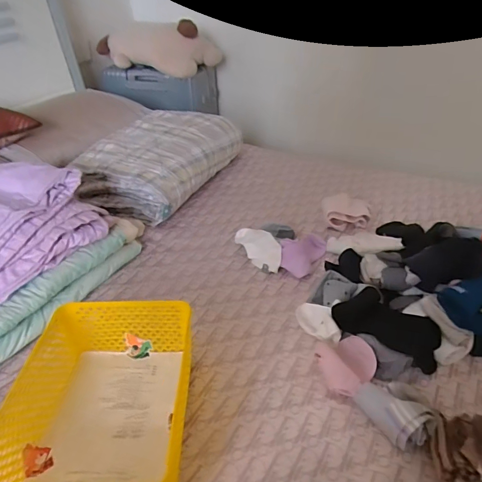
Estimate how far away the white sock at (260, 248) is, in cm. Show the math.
Endpoints: (239, 229), (277, 272)
Real size ≈ 12.4 cm
Size in pixels = √((277 − 239)² + (272 − 229)²) = 57 px
Focal length ≈ 390 px
Distance = focal length × real size / size in pixels = 390 × 12.4 / 57 = 84.8 cm
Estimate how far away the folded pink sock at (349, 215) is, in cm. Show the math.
Endpoints: (322, 211), (370, 211)
Real size ≈ 11.8 cm
Size in pixels = 370 − 322 = 48 px
Distance = focal length × real size / size in pixels = 390 × 11.8 / 48 = 95.9 cm
